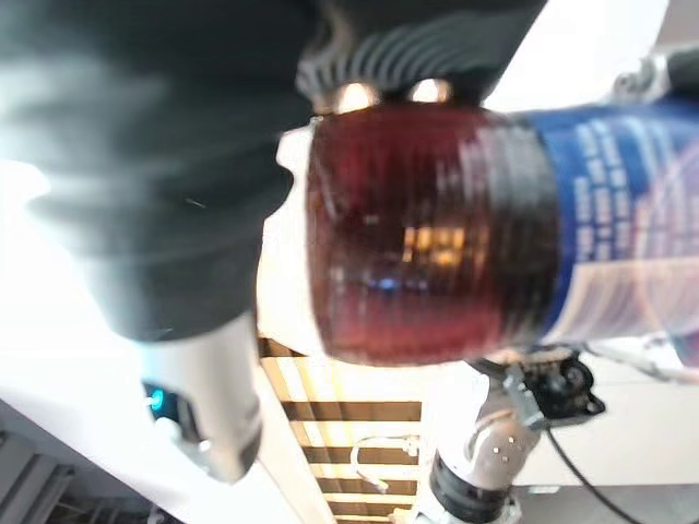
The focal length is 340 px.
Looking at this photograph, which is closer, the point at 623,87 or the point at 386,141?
the point at 386,141

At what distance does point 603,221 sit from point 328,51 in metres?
0.068

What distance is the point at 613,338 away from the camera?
0.093m

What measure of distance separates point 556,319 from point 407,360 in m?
0.037

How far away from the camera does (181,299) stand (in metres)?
0.065

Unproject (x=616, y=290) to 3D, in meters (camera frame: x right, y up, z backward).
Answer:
(0.067, -0.003, -0.082)

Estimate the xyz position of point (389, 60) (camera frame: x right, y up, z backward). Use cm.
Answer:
(1.2, 4.5, -7.1)

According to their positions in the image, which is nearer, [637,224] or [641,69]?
[637,224]

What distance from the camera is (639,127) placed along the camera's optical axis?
0.080 meters

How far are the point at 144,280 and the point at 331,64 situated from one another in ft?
0.176

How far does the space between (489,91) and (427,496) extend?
0.318m

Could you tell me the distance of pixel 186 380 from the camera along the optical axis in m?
0.075

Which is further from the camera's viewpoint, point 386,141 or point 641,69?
point 641,69

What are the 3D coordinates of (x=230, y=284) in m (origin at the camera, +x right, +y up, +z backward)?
(-0.020, -0.001, -0.067)

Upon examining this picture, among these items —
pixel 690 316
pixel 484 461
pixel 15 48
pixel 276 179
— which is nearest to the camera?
pixel 15 48

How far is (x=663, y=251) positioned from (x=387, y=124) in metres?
0.070

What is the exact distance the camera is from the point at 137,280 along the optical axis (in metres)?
0.061

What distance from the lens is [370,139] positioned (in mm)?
80

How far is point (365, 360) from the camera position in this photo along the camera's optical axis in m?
0.088

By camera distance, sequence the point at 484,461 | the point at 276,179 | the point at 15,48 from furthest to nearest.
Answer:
the point at 484,461
the point at 276,179
the point at 15,48

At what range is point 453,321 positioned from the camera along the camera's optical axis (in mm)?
81

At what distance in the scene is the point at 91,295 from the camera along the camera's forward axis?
0.066 meters

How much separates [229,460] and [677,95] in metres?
0.151
